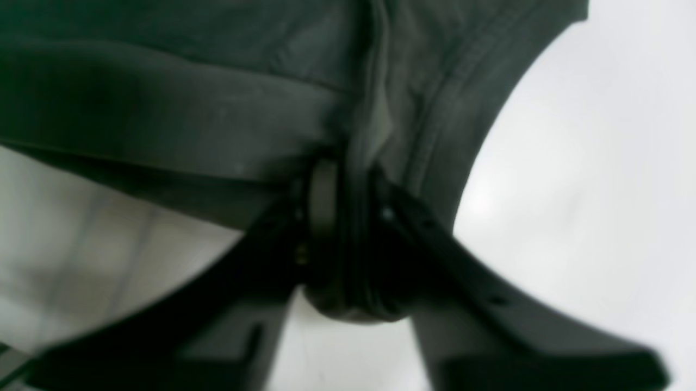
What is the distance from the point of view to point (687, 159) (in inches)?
7.58

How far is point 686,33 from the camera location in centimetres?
18.4

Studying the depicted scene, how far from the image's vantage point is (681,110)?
0.189 meters

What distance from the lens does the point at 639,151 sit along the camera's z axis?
189 mm

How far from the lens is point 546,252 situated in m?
0.191
